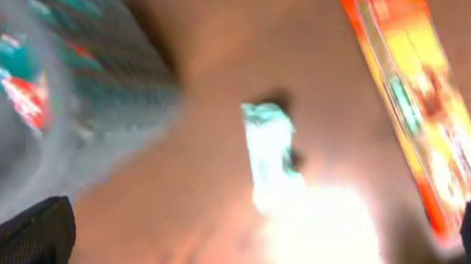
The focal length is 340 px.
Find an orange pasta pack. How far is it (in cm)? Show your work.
Pixel: (416, 92)
Opposite edges: (389, 115), (456, 88)
Span in pixels = √((456 − 389)² + (115 − 88)²) = 72 px
Actual span ≈ 8.0 cm
Depth = focal length × actual span ÷ span in pixels = 340 × 8.0 ÷ 72 = 37.8 cm
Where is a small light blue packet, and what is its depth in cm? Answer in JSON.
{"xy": [269, 150], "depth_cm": 40.4}
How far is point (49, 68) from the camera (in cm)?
19.5
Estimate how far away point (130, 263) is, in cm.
49.1
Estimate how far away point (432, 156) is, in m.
0.384
